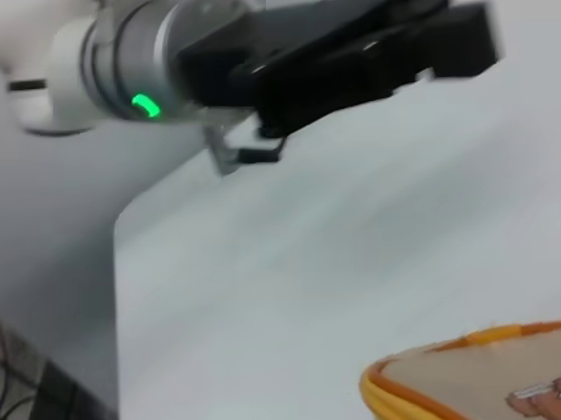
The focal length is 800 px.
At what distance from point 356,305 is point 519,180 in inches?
5.06

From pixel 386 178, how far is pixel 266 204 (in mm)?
111

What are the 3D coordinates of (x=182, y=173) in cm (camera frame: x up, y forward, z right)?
(3.5, 76.5, -9.2)

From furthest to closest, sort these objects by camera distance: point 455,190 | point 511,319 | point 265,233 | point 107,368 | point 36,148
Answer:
point 107,368, point 36,148, point 265,233, point 455,190, point 511,319

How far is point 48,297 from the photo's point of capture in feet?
2.907

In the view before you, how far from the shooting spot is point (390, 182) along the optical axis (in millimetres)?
572

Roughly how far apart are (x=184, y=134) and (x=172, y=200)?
93 millimetres

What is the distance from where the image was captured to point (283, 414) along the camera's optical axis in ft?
1.566

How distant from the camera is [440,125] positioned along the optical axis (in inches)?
23.04

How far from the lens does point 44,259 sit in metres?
0.859

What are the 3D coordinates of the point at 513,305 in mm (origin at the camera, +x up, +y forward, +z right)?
(-52, 436, 128)

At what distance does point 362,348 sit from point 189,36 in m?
0.208

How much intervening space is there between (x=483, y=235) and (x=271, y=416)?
168mm

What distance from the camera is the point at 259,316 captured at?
552mm

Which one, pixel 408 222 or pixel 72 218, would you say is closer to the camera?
pixel 408 222

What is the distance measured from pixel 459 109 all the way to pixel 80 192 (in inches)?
16.20

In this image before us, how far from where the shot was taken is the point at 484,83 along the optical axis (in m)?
0.590

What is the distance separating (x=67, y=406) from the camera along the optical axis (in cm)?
189.0

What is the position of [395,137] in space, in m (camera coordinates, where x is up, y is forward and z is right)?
(0.055, 0.608, 0.087)

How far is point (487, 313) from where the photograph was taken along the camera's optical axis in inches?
17.40

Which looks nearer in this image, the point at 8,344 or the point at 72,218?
the point at 72,218

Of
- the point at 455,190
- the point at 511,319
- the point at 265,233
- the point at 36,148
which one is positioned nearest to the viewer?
the point at 511,319

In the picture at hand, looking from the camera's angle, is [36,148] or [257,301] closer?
[257,301]
